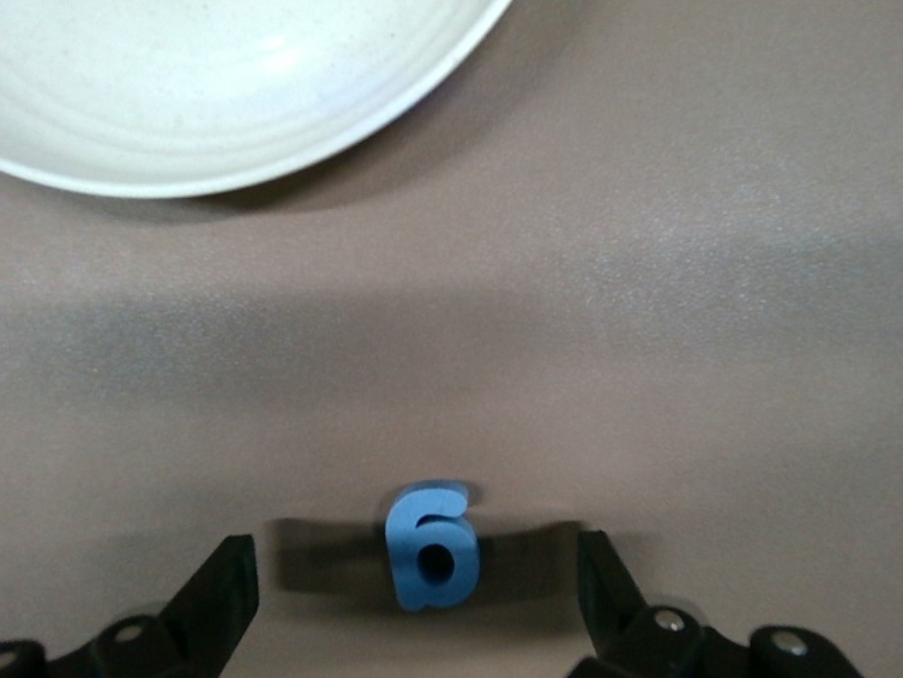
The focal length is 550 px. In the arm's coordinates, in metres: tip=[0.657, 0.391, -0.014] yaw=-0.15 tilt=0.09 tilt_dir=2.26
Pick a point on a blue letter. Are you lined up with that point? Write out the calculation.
Blue letter: at (433, 551)
Where the gripper would land: (418, 540)
Offset right in the image ≈ 0.006 m
Offset up in the image ≈ 0.003 m
Image right, in the arm's axes = (cos(yaw), sin(yaw)) = (cos(-0.15), sin(-0.15)) = (0.989, -0.149)
Image up, in the arm's axes = (-sin(yaw), cos(yaw)) = (0.149, 0.989)
Move = offset right · image right + offset up · image up = 0.006 · (0.989, -0.149) + 0.003 · (0.149, 0.989) = (0.006, 0.002) m
New position = tip + move = (0.657, 0.391) + (0.006, 0.002) = (0.663, 0.393) m
Length of the move = √(0.006² + 0.002²) = 0.006 m
Lined up (within 0.02 m)? 0.006 < 0.02, so yes
